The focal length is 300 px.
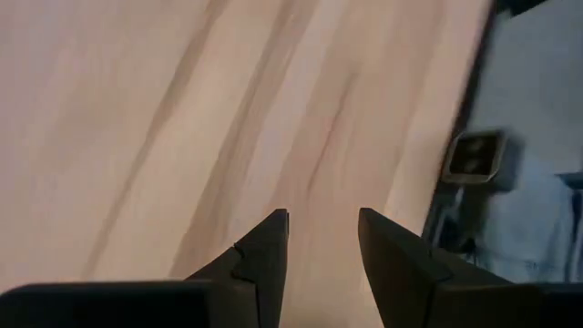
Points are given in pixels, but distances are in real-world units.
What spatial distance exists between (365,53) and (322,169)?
10.6 cm

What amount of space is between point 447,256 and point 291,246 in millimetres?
159

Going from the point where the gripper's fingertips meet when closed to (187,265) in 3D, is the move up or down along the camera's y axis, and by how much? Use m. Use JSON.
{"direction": "down", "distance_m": 0.046}

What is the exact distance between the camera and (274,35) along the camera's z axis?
8.66 inches

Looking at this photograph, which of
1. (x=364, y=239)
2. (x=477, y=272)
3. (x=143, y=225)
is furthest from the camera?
(x=143, y=225)

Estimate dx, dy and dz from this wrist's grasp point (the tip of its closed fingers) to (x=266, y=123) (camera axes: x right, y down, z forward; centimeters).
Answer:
(-3.0, -5.1, 10.6)

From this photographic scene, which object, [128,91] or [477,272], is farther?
[128,91]

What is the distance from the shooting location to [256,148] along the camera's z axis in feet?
0.697

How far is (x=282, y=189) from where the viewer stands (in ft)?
0.715

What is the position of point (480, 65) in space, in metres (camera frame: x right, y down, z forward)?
(0.185, -0.101, 0.289)

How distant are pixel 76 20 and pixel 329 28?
0.173 metres

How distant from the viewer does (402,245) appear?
0.075 meters

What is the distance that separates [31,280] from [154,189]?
0.082 m

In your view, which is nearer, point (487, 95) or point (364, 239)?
point (364, 239)

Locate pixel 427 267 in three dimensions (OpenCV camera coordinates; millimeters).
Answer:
(29, 22, 64)

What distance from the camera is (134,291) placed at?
36 millimetres

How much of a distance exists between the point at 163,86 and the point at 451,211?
0.255 meters

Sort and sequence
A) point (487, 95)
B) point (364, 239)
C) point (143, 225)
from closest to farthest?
point (364, 239) < point (143, 225) < point (487, 95)

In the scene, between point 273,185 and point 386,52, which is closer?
point 273,185

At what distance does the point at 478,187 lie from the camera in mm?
234

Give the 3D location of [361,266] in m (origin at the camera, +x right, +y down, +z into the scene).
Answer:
(0.054, 0.080, 0.237)

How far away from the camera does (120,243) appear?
182 millimetres

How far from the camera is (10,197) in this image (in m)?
0.165

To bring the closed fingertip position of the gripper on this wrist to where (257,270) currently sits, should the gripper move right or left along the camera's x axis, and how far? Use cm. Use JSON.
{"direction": "left", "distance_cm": 1.8}

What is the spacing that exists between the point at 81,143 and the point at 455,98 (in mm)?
304

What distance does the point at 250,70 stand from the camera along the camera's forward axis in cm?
21.3

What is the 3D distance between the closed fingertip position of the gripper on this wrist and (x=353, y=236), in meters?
0.137
